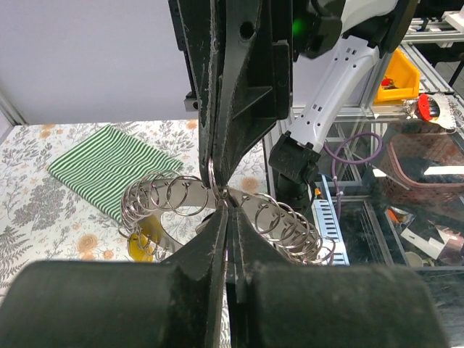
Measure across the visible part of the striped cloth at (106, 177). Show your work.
True size ≈ 19.4 cm
Opposite edges: (89, 201), (135, 138)
Apparent size = sqrt((135 - 89)^2 + (201 - 138)^2) = 78 px
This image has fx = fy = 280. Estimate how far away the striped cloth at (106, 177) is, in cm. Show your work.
Depth = focal length * true size / apparent size = 280 * 19.4 / 78 = 69.6 cm
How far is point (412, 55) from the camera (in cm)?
99.8
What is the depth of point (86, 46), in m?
0.687
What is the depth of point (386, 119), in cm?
77.8
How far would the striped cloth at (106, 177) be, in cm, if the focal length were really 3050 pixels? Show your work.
Depth = focal length * true size / apparent size = 3050 * 19.4 / 78 = 758.6 cm
